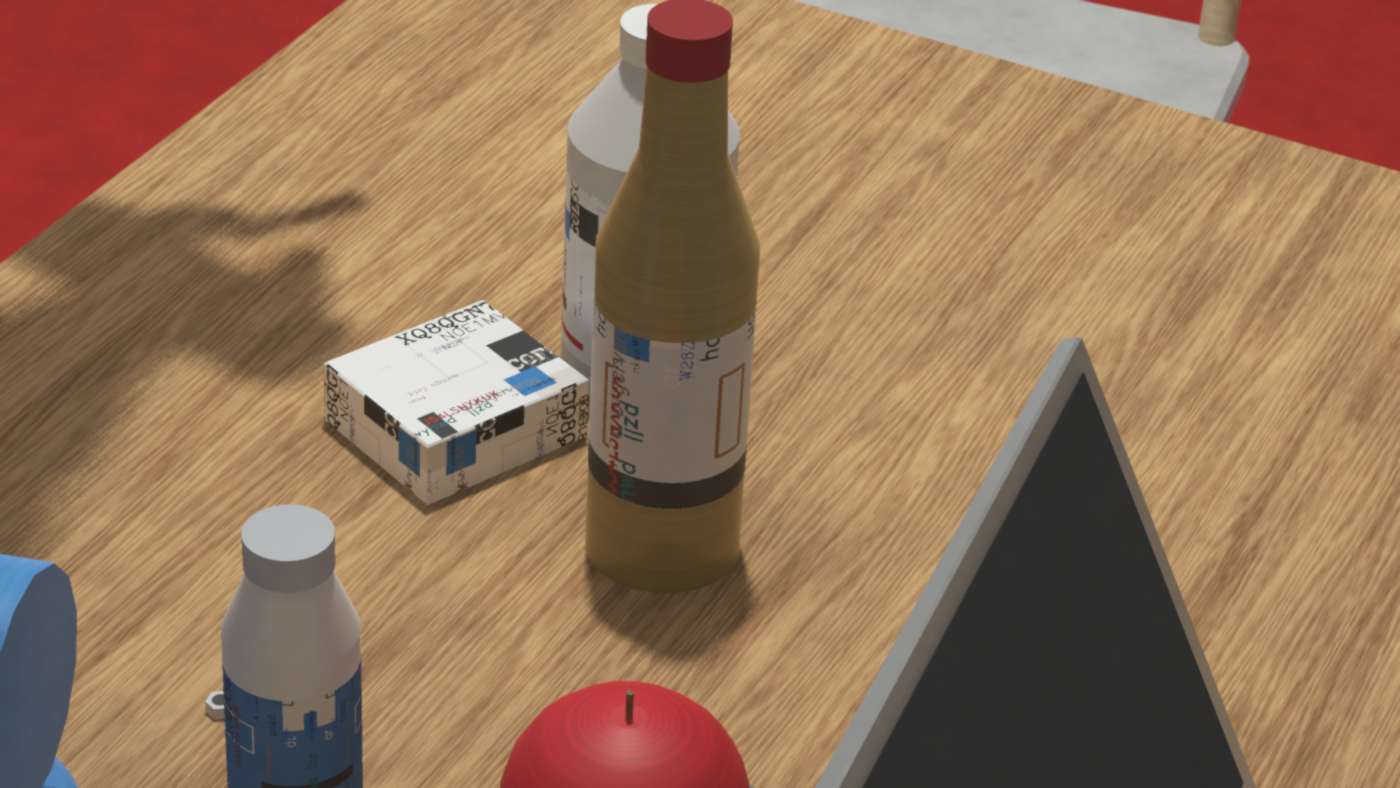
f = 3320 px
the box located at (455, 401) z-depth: 131 centimetres
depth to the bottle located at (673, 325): 119 centimetres
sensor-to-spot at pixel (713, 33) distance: 115 centimetres
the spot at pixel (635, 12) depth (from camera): 130 centimetres
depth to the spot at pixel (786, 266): 146 centimetres
